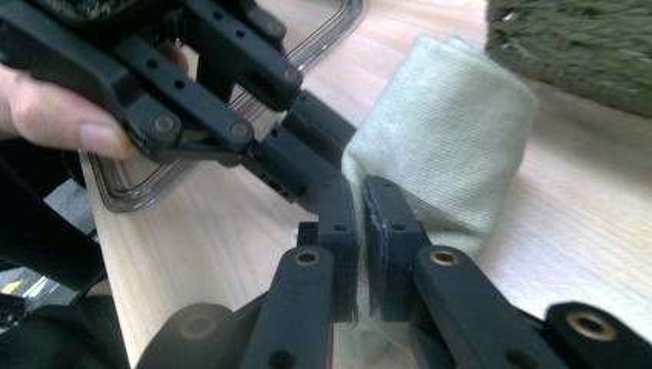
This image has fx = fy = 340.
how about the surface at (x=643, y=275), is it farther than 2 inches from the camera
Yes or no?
Yes

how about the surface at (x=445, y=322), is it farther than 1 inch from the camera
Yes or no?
Yes

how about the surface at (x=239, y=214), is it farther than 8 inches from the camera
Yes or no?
No

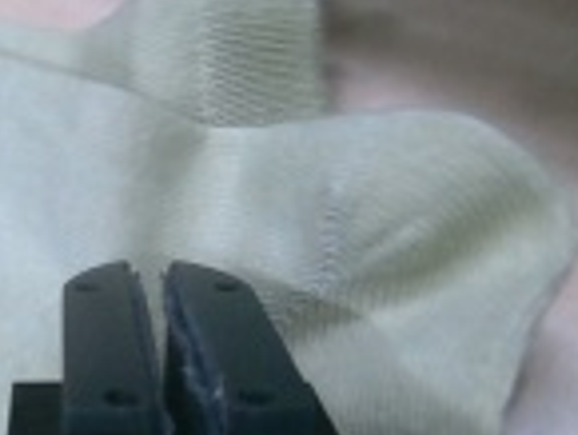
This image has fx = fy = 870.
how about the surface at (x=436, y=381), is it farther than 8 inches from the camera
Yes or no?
No

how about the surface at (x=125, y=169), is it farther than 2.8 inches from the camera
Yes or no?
Yes

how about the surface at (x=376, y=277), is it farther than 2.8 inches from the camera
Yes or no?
Yes

